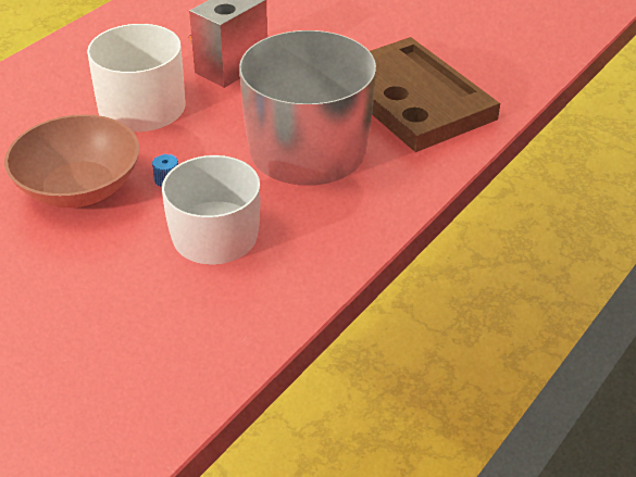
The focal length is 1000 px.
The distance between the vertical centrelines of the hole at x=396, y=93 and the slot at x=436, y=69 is 60 millimetres.
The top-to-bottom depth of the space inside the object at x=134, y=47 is 63 millimetres.
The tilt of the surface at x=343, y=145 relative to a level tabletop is 86 deg.
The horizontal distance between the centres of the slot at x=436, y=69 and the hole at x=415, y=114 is 82 millimetres.
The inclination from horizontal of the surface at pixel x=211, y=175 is 88 deg.
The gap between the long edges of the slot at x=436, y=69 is 19 millimetres.
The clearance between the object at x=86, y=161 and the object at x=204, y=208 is 45 millimetres.
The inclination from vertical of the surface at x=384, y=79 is 90 deg.
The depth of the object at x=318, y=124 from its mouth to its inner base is 87 millimetres.
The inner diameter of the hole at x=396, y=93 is 24 millimetres.
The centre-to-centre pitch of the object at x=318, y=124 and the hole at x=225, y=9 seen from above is 155 millimetres.
